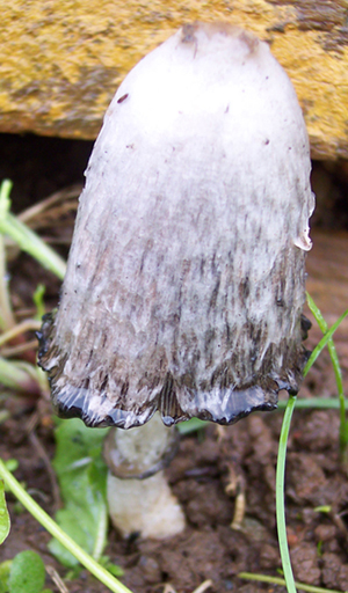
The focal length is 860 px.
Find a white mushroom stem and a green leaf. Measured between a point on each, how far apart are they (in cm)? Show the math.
White mushroom stem: at (137, 489), depth ≈ 23.2 cm
Green leaf: at (81, 489), depth ≈ 24.1 cm
Gap in the image plane ≈ 1.6 cm
Depth gap = 24.1 - 23.2 = 0.9 cm
Distance = √(gap in the image plane² + depth gap²) = √(1.6² + 0.9²) = 1.8 cm
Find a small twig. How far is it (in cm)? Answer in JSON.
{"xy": [48, 468], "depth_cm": 25.0}
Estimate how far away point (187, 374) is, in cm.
18.1
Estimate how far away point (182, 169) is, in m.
0.169
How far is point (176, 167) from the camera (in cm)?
16.9
